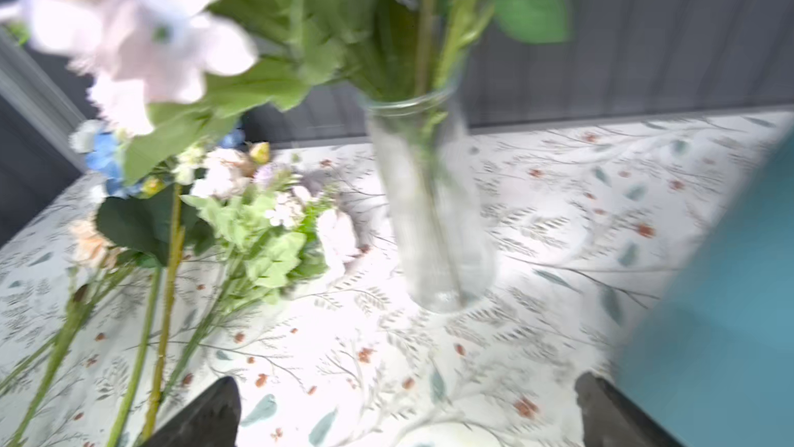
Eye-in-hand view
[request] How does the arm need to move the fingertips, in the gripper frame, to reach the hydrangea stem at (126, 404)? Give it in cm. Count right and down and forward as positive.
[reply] [-26.3, 20.7, 13.9]
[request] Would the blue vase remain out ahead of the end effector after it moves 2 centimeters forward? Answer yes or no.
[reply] yes
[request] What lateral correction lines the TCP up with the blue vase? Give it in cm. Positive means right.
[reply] 14.1
